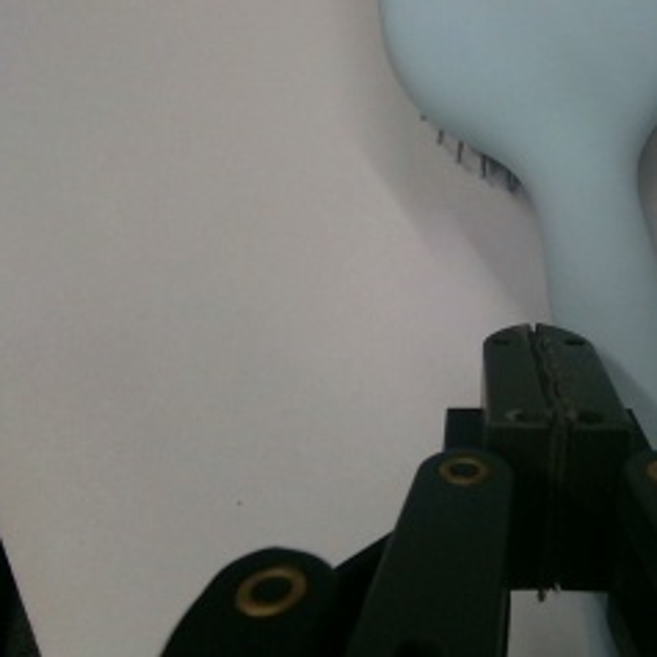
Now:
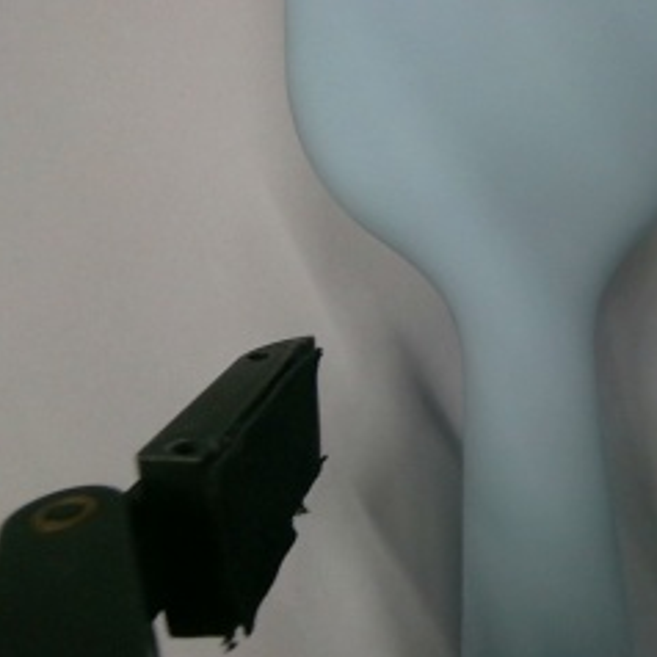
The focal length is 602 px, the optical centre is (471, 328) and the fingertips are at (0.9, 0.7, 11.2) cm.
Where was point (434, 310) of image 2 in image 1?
[505, 220]
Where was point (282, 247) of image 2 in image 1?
[376, 188]
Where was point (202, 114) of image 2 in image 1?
[303, 100]
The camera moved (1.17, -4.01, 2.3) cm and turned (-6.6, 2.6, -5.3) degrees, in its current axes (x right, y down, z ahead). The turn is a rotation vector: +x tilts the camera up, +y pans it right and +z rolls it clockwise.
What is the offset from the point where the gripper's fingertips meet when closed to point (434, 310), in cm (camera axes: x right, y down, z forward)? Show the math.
Match in image 1: (505, 220)
Lens distortion: small
Without the rotation = (505, 220) rotated by (6.6, -2.6, 5.3) degrees = (492, 149)
Shift in y = 149 - 310 = -161 px
Pixels from centre = 149 - 328 = -179 px
Depth = (focal length * move down - pixels from centre * move ahead) / shift = (602 * (-4.01) - (-179) * 2.3) / (-161) = (-2414.02 - (-411.7)) / (-161) = -2002.32 / (-161) = 12.4 cm
Right of the camera = (x - centre x) * depth / focal length = (434 - 471) * 12.4 / 602 = -0.8 cm
Down from the camera = (y - centre y) * depth / focal length = (310 - 328) * 12.4 / 602 = -0.4 cm
Offset = (right, down, depth) - fingertips = (-0.8, -0.4, 12.4) - (0.9, 0.7, 11.2) = (-1.7, -1.1, 1.2) cm
Would closing now pinch that exact spot? maybe
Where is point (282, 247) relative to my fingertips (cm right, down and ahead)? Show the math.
Match in image 1: (376, 188)
Lens distortion: small
Without the rotation = (376, 188) rotated by (6.6, -2.6, 5.3) degrees = (361, 101)
Shift in y = 101 - 247 = -146 px
Pixels from centre = 101 - 328 = -227 px
Depth = (focal length * move down - pixels from centre * move ahead) / shift = (602 * (-4.01) - (-227) * 2.3) / (-146) = (-2414.02 - (-522.1)) / (-146) = -1891.92 / (-146) = 13.0 cm
Right of the camera = (x - centre x) * depth / focal length = (282 - 471) * 13.0 / 602 = -4.1 cm
Down from the camera = (y - centre y) * depth / focal length = (247 - 328) * 13.0 / 602 = -1.7 cm
Offset = (right, down, depth) - fingertips = (-4.1, -1.7, 13.0) - (0.9, 0.7, 11.2) = (-5.0, -2.4, 1.8) cm
Would closing now pinch that exact spot? no
